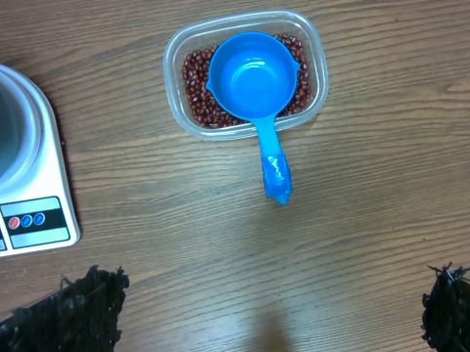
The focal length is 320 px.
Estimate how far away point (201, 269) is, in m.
0.396
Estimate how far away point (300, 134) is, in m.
0.392
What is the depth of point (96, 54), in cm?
37.5
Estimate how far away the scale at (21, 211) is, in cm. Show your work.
Real size ≈ 20.3 cm
Edges: (23, 76), (23, 252)
Size in the image = 252 − 76 = 176 px
Distance = focal length × real size ÷ size in the image = 320 × 20.3 ÷ 176 = 36.9 cm
